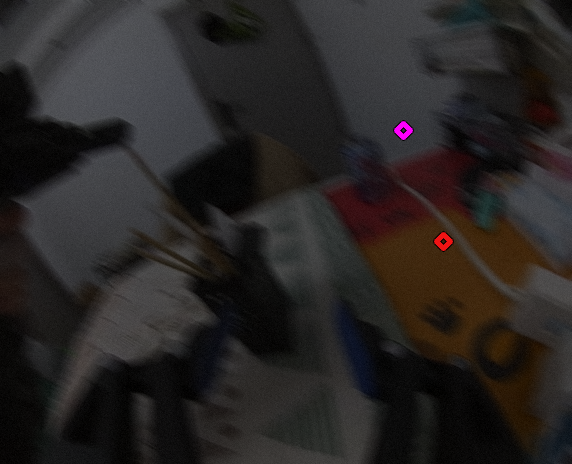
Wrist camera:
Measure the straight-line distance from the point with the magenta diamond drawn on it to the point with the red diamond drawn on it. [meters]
0.869 m

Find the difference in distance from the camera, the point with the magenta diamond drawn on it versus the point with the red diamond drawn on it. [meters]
0.648 m

